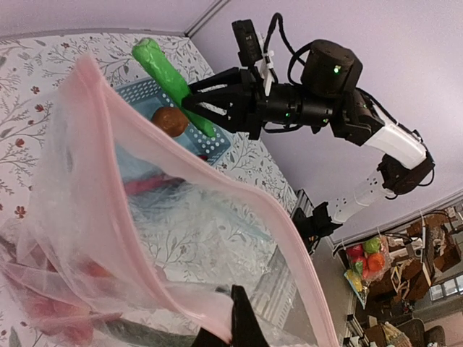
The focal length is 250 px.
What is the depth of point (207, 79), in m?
0.32
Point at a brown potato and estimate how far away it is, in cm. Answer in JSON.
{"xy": [168, 118], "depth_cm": 46.4}
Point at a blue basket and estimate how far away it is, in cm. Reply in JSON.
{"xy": [143, 94], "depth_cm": 47.0}
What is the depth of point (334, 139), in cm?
78.5
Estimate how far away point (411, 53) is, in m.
0.56
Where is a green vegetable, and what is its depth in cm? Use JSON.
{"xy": [147, 52], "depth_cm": 23.9}
